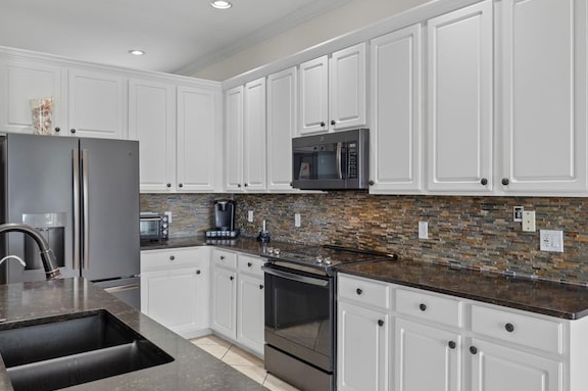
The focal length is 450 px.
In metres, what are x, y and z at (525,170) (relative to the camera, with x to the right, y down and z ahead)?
(1.13, -0.12, 2.19)

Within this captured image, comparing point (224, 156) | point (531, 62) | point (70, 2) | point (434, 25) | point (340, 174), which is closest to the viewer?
point (531, 62)

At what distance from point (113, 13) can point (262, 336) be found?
9.93 ft

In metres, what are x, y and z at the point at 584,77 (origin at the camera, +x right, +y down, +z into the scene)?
(1.28, -0.52, 1.97)

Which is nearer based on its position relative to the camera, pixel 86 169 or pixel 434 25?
pixel 434 25

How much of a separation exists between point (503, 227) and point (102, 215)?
284 centimetres

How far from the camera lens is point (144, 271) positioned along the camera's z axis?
389cm

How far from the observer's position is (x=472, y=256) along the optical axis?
107 inches

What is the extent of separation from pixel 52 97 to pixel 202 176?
1483 millimetres

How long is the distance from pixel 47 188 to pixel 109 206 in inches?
18.2

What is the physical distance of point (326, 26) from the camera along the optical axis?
12.4 ft

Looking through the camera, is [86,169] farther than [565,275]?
Yes

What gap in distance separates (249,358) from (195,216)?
1.74 metres

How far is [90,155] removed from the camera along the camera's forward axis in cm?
345

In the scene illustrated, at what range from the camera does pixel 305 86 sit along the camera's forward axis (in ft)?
11.5

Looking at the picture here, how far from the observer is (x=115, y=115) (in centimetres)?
402

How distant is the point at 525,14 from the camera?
2.18 meters

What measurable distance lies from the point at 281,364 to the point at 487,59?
2377 millimetres

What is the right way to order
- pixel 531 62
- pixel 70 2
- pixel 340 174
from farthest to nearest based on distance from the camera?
pixel 70 2 > pixel 340 174 > pixel 531 62

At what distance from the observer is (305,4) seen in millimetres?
3750

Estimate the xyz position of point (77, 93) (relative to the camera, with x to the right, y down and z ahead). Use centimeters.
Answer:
(-184, -87, 383)

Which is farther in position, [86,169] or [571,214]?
[86,169]

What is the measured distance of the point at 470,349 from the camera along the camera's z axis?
209 cm
